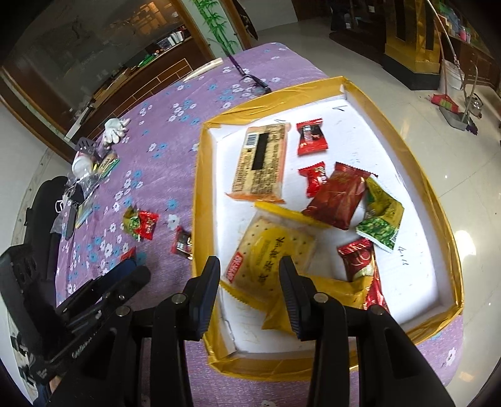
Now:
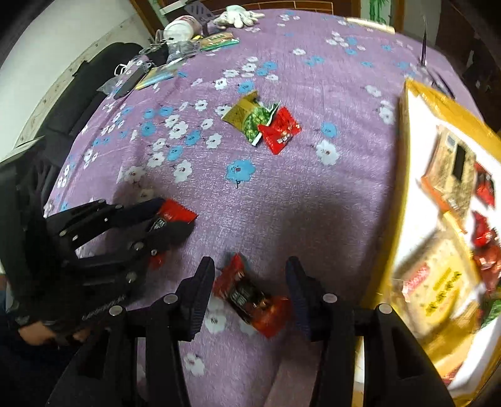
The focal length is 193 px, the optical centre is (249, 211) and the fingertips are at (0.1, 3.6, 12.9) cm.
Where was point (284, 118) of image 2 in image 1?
[143, 217]
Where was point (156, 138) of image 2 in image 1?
[100, 260]
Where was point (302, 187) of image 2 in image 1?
[167, 251]
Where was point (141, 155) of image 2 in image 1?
[97, 275]
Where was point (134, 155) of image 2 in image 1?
[93, 277]
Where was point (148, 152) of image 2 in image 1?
[100, 271]
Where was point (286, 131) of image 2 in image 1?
[147, 224]
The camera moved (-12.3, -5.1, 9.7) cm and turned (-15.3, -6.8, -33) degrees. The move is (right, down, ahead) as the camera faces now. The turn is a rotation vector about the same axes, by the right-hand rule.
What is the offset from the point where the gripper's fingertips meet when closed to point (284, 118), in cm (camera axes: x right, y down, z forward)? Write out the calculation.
In image 1: (143, 217)
Lens distortion: too large to triangulate
Estimated depth ≈ 16.2 cm
Right of the camera ≈ 3.2 cm
Down from the camera ≈ -8.6 cm
From the fingertips = (right, down, depth) - fingertips = (3.2, -8.6, 16.2) - (0.1, 3.6, 12.9) = (3.1, -12.2, 3.3) cm
Between the fingers? no
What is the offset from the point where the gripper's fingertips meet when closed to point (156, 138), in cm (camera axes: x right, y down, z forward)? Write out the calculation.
In image 1: (100, 260)
Lens distortion: too large to triangulate
Estimated depth ≈ 21.2 cm
Right of the camera ≈ -11.8 cm
Down from the camera ≈ -9.3 cm
From the fingertips = (right, down, depth) - fingertips = (-11.8, -9.3, 21.2) - (0.1, 3.6, 12.9) = (-11.9, -12.9, 8.3) cm
Between the fingers? no
